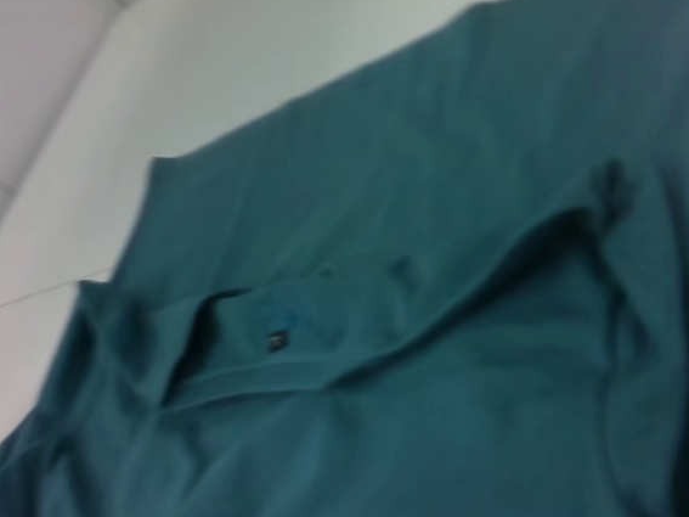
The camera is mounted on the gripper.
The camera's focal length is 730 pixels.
What's the depth to the shirt at x=446, y=375 (inches)?

14.5 inches.

what's the gap in depth from point x=459, y=400 to point x=82, y=65
[inches]

31.4 inches.

Does the label at x=278, y=337 appear closer to the camera than point x=140, y=10 in this picture? Write 1 for yes and 0 for no.

1

Tell me the distance between the camera and point x=197, y=409. [inches]

19.2 inches.

Depth of point x=535, y=460 from the viewer (inches)?

12.2 inches.

Work out how far point x=620, y=163 is from the camera's viewpoint. [inches]

14.5 inches.

Depth of point x=238, y=309 from the viewer (inches)?

19.7 inches.

